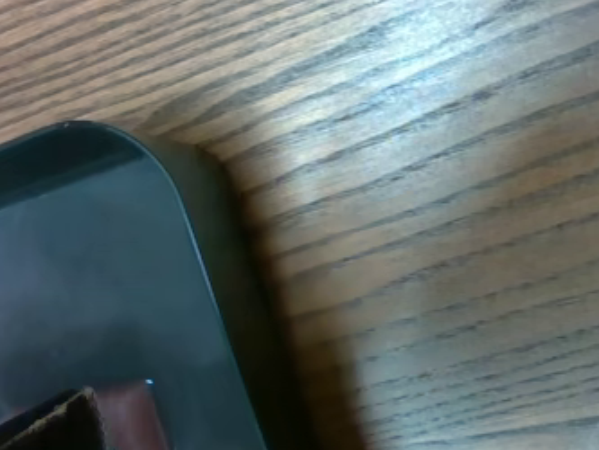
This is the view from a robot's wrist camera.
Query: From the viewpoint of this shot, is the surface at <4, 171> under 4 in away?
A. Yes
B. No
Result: B.
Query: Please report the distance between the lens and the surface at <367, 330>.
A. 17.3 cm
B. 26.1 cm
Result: A.
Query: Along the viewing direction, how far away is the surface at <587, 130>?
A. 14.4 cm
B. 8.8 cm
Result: A.
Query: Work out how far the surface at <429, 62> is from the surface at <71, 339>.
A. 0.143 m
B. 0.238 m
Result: A.
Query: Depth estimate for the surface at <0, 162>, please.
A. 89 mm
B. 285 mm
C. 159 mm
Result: C.
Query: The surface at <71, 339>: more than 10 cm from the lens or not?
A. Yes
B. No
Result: A.
